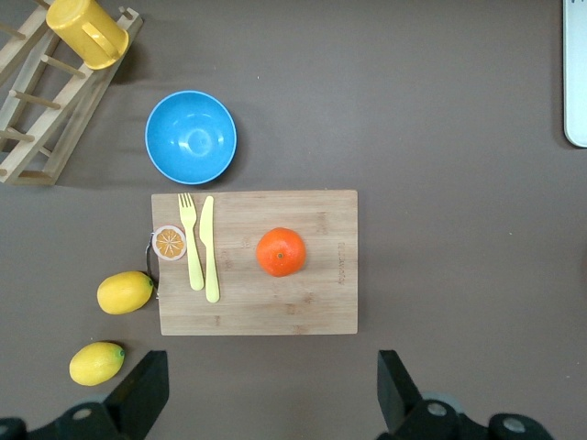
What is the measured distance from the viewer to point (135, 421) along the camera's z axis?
0.12 metres

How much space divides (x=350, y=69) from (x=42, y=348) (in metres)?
0.70

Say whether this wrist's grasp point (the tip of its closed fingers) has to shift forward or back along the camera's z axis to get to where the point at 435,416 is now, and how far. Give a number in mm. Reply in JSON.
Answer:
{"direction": "back", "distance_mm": 64}

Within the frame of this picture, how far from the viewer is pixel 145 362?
13.7cm

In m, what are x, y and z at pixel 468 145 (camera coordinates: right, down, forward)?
(0.272, -0.125, 0.560)

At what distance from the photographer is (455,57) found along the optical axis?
54.6 cm

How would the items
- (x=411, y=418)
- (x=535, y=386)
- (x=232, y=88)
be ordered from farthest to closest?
(x=535, y=386)
(x=232, y=88)
(x=411, y=418)

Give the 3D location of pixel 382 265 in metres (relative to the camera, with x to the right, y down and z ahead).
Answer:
(0.141, 0.068, 0.584)

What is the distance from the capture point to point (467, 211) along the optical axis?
571mm

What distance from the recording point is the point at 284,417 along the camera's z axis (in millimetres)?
617

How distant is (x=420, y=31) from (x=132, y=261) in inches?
23.23

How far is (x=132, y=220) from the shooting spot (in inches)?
23.02

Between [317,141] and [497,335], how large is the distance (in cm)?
44.2

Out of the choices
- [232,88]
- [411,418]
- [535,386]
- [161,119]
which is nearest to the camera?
[411,418]

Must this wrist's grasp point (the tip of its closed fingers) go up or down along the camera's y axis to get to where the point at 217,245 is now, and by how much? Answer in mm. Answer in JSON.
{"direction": "up", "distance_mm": 28}

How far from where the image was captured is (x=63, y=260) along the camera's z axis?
59.5cm

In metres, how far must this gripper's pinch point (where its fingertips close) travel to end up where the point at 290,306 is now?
0.42

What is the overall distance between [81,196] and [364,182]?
0.47 meters

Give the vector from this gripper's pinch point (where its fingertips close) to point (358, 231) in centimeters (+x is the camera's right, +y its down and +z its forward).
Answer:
(11.1, -5.0, 41.4)

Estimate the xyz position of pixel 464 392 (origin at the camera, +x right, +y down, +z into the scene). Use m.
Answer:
(0.289, 0.290, 0.605)

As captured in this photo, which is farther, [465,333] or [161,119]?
[465,333]

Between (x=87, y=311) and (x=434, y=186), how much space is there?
616mm

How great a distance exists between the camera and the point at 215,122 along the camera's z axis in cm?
54.4

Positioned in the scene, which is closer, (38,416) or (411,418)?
(411,418)

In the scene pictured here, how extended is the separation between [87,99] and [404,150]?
1.646 feet

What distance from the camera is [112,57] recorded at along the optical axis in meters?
0.49

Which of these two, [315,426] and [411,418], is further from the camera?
[315,426]
